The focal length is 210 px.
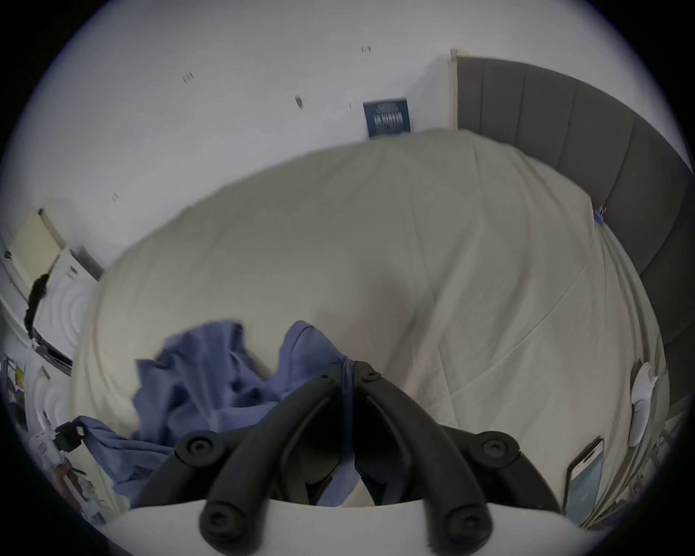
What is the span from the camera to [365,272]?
26.1 cm

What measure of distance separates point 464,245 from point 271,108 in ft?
2.43

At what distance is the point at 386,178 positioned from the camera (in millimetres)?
390

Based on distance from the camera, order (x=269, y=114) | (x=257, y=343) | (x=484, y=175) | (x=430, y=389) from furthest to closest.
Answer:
(x=269, y=114) → (x=484, y=175) → (x=257, y=343) → (x=430, y=389)

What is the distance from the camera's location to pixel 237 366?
0.20 meters

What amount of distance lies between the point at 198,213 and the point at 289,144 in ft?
1.35

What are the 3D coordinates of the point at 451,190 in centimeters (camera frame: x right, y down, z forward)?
(19.0, -16.0, 32.3)

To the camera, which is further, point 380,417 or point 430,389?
point 430,389

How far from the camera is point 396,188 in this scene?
0.36 metres

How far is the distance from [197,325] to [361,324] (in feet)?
0.85

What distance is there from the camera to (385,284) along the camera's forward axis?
24.5cm

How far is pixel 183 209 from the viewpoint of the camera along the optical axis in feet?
2.23

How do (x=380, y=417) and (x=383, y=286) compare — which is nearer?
(x=380, y=417)

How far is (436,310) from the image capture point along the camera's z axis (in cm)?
21.2

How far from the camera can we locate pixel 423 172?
14.90 inches

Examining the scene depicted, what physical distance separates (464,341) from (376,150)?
0.54 metres

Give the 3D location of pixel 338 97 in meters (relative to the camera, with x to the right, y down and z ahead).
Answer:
(-0.030, -0.637, 0.540)

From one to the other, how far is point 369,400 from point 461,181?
1.356 ft

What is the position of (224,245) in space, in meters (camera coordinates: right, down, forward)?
(-0.258, -0.070, 0.380)

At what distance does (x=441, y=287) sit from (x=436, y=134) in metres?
0.60

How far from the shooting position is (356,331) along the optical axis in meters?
0.22

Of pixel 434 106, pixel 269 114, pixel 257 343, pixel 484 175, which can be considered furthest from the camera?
pixel 434 106

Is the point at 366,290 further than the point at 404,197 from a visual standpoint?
No
